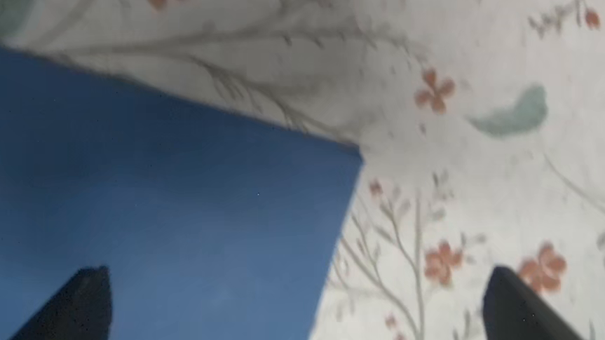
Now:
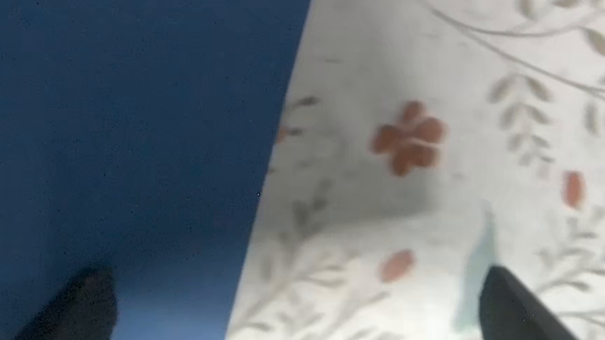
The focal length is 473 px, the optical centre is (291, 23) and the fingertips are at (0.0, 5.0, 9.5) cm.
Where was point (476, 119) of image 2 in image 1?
[588, 259]
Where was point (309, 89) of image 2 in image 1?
[481, 230]
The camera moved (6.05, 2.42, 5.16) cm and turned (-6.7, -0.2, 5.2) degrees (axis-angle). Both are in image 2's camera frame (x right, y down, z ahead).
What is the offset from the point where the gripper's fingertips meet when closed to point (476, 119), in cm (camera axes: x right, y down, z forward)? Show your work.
Same point in image 1: (588, 259)
Lens distortion: small
Corrected for the turn = (588, 259) rotated by (6.7, 0.2, -5.2) degrees = (593, 168)
Shift in x = 593 - 476 = 117 px
Pixels from centre = 593 - 291 = 302 px
Depth = (focal length · move right - pixels from centre · move ahead) / shift = (473 · 6.05 - 302 · 5.16) / 117 = (2861.65 - 1558.32) / 117 = 1303.33 / 117 = 11.1 cm
Right of the camera ≈ 4.4 cm
Down from the camera ≈ 2.1 cm
From the fingertips = (right, down, depth) - fingertips = (4.4, 2.1, 11.1) - (0.0, 5.0, 9.5) = (4.4, -2.9, 1.6) cm
Between the fingers? no
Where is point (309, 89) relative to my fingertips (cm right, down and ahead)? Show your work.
Same point in image 1: (481, 230)
Lens distortion: small
Corrected for the turn = (481, 230) rotated by (6.7, 0.2, -5.2) degrees = (490, 150)
Shift in x = 490 - 309 = 181 px
Pixels from centre = 490 - 291 = 199 px
Depth = (focal length · move right - pixels from centre · move ahead) / shift = (473 · 6.05 - 199 · 5.16) / 181 = (2861.65 - 1026.84) / 181 = 1834.81 / 181 = 10.1 cm
Right of the camera = (x - centre x) · depth / focal length = (309 - 291) · 10.1 / 473 = 0.4 cm
Down from the camera = (y - centre y) · depth / focal length = (89 - 23) · 10.1 / 473 = 1.4 cm
From the fingertips = (right, down, depth) - fingertips = (0.4, 1.4, 10.1) - (0.0, 5.0, 9.5) = (0.4, -3.6, 0.6) cm
Between the fingers? no
